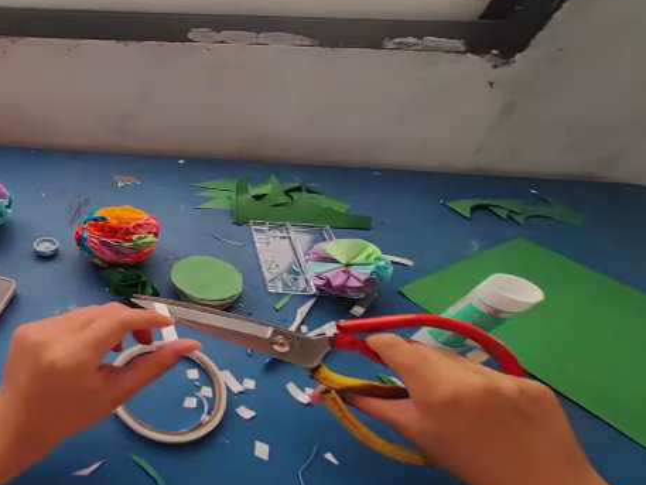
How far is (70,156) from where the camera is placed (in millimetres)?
568

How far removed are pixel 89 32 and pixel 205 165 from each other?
0.279m

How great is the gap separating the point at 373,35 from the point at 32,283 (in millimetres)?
543

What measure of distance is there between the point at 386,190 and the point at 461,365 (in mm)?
408

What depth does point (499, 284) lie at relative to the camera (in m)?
0.392

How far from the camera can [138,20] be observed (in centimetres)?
48.7

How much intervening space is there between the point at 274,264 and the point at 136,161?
294mm

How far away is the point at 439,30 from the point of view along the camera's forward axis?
2.041ft

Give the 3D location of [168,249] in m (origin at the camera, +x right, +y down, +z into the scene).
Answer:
(-0.145, 0.013, 0.450)

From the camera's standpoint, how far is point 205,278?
1.359ft

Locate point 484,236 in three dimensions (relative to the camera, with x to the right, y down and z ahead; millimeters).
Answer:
(163, -12, 646)

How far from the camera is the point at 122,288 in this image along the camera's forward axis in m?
0.363

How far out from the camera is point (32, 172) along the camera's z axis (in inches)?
19.69

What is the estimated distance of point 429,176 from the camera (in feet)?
2.527

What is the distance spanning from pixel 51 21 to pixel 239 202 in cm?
38.0

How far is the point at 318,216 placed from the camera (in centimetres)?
56.9

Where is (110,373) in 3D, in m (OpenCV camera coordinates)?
(-0.105, 0.096, 0.228)
